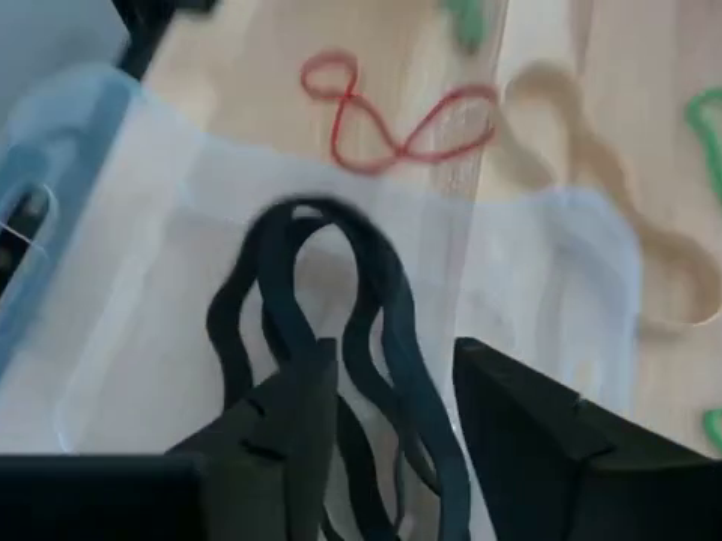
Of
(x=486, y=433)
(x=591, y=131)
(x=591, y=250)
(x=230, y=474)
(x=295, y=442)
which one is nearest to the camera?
(x=230, y=474)

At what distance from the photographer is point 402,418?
0.185 m

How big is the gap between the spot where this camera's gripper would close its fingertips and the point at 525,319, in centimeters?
12.1

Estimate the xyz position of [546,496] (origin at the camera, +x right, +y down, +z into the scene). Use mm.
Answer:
(25, 31, 67)

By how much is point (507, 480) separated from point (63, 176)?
0.238 m

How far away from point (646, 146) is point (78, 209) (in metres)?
0.278

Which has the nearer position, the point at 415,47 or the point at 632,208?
the point at 632,208

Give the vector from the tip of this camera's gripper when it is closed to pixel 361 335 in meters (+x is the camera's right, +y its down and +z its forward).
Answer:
(-0.007, 0.007, 0.084)

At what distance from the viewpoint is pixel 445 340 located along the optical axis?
209mm

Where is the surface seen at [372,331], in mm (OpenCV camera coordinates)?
(4, 24, 196)

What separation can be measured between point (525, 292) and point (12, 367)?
0.223 metres

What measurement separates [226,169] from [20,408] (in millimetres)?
136

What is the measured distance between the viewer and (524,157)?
0.242 m

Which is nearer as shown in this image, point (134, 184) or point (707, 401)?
point (707, 401)

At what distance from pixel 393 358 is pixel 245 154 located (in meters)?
0.127

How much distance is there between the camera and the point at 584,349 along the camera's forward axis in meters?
0.208

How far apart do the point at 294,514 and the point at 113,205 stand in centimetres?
20.7

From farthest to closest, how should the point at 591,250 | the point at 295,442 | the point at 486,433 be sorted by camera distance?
the point at 591,250 → the point at 486,433 → the point at 295,442

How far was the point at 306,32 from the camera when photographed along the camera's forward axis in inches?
10.54

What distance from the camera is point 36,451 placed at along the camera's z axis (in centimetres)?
18.8

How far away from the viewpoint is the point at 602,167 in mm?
240

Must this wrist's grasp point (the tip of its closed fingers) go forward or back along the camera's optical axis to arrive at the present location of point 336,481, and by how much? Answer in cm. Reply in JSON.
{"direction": "forward", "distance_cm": 7.4}

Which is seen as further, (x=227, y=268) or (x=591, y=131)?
(x=591, y=131)

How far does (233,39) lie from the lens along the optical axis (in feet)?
0.870

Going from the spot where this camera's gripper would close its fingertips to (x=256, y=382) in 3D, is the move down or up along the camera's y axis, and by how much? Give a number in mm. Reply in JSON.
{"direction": "down", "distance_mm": 27}

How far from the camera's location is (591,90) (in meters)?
0.257

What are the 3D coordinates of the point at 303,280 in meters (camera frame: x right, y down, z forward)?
(-0.026, 0.004, 0.217)
